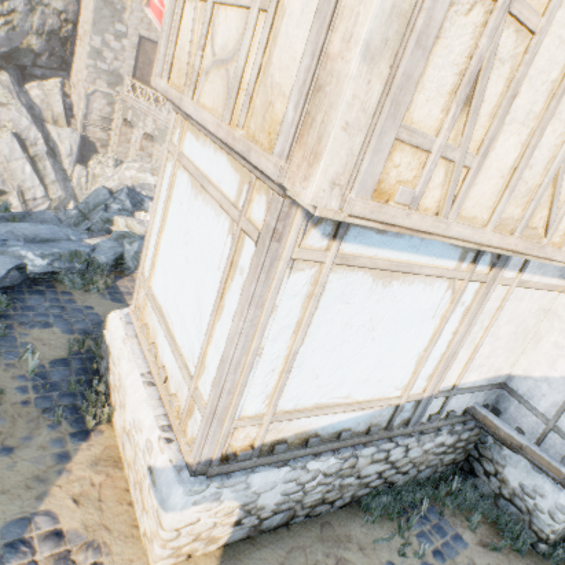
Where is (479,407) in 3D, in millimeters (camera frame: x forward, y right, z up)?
(6227, 2971, -1892)

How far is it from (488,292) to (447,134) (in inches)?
114

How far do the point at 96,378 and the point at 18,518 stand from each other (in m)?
2.29

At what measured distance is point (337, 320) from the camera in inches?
164

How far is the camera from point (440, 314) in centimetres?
490

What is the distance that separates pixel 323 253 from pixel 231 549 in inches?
138

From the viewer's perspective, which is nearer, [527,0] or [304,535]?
[527,0]

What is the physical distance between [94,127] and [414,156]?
34.9m

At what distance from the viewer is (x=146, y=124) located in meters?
31.3

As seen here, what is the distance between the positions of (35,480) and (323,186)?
459 cm

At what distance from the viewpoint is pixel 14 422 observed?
18.5ft

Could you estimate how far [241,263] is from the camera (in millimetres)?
3834

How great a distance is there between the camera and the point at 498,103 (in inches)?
115

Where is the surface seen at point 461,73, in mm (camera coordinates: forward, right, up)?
(2671, 1122, 1299)

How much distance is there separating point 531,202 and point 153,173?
14245mm

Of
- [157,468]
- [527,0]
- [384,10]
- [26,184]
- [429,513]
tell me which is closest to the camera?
[384,10]

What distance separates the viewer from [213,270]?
4.31 meters

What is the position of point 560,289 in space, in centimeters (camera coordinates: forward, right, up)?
(591, 404, -10)

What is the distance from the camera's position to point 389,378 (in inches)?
200

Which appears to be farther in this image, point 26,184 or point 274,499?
point 26,184

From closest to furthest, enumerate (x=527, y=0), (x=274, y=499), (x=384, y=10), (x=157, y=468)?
(x=384, y=10), (x=527, y=0), (x=157, y=468), (x=274, y=499)

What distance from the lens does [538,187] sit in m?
3.59

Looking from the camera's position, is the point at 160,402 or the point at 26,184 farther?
the point at 26,184
